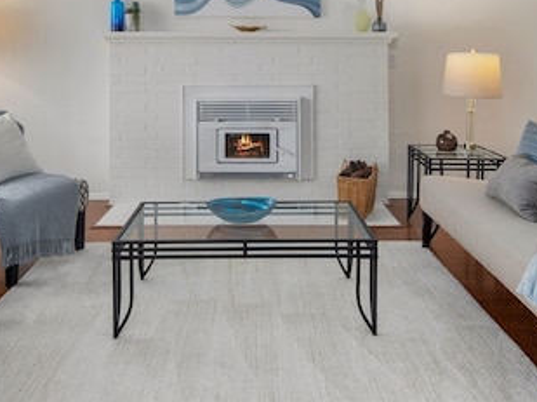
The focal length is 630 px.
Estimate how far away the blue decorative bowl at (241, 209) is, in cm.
299.6
